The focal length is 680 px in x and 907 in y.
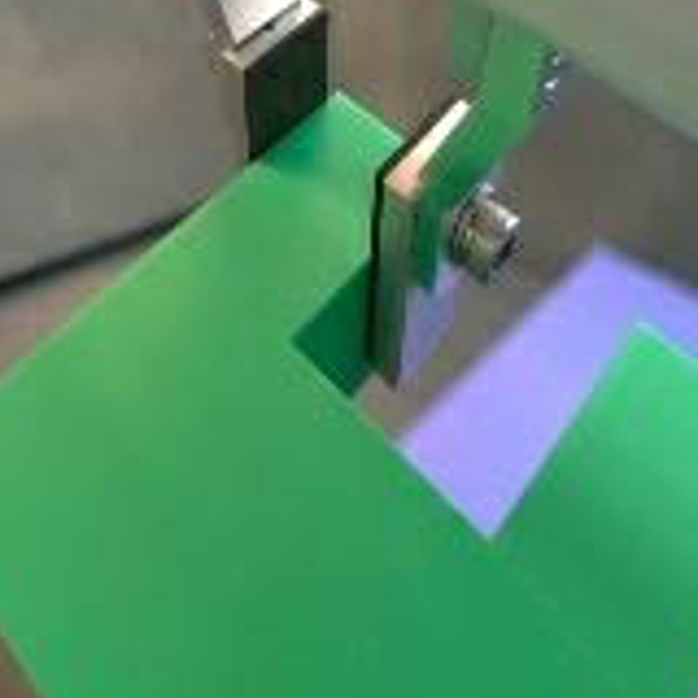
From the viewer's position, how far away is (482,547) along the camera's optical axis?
10.0 centimetres

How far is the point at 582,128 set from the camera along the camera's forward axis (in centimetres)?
46.4

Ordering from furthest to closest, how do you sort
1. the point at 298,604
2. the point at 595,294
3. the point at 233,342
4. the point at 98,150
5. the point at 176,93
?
the point at 176,93 > the point at 98,150 > the point at 595,294 > the point at 233,342 > the point at 298,604

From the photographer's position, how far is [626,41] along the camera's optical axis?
7.0 cm

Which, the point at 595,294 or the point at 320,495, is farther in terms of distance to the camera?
the point at 595,294

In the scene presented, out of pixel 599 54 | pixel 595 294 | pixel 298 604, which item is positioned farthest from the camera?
pixel 595 294

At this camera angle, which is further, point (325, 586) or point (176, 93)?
point (176, 93)

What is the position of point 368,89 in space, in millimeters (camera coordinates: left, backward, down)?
(-14, -537, -148)

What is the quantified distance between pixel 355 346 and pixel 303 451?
0.104 feet

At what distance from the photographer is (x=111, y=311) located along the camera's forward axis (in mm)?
119

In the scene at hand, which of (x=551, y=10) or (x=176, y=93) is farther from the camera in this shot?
(x=176, y=93)

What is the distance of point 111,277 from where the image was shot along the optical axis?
0.377 meters

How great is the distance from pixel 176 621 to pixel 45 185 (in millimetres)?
331

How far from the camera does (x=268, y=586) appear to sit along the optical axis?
95mm

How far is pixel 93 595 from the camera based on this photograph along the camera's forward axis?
0.093 meters

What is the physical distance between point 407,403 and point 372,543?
0.248 m

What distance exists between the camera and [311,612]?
0.307 ft

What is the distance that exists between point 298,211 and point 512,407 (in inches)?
5.59

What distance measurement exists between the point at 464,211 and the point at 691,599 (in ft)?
0.184

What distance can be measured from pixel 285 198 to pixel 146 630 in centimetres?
6.9

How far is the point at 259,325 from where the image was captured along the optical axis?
11.9 centimetres

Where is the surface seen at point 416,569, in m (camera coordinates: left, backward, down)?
(-0.010, -0.098, 0.024)

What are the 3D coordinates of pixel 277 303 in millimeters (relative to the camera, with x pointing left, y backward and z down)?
(13, -121, -6)
